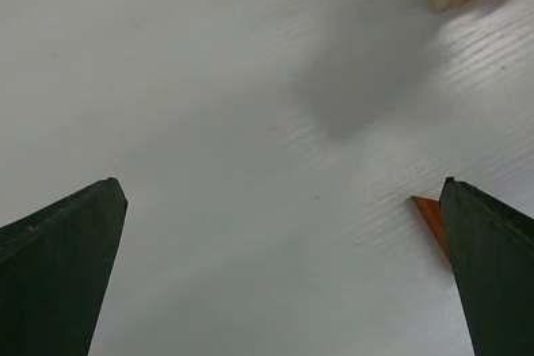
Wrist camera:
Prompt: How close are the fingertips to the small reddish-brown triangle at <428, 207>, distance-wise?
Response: 7 inches.

